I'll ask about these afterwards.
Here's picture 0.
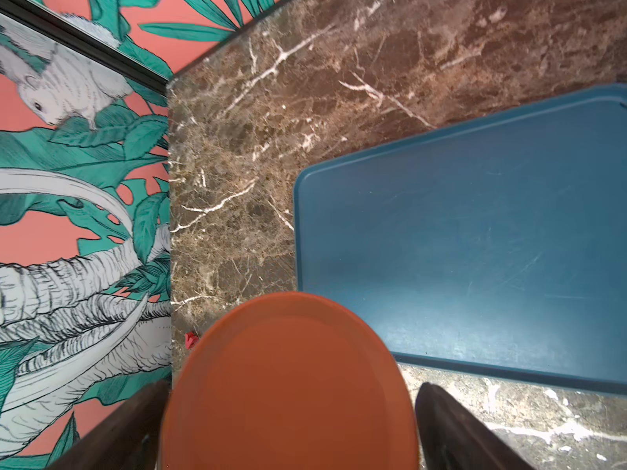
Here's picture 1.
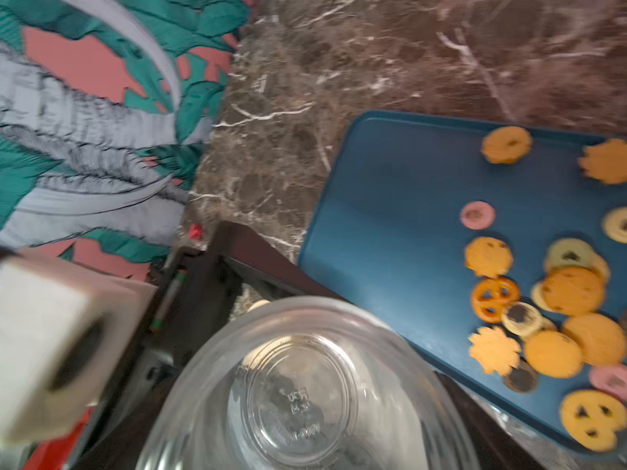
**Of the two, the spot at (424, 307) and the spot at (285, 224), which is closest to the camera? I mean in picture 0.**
spot at (424, 307)

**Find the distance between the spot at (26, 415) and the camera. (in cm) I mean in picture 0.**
39.8

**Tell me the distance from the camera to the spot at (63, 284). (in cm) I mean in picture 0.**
46.0

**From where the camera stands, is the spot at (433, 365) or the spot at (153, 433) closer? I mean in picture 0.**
spot at (153, 433)

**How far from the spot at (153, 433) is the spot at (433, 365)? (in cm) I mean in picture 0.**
33.7

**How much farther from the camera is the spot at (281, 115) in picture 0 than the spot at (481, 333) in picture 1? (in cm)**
17.6

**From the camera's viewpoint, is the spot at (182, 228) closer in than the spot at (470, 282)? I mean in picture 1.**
No

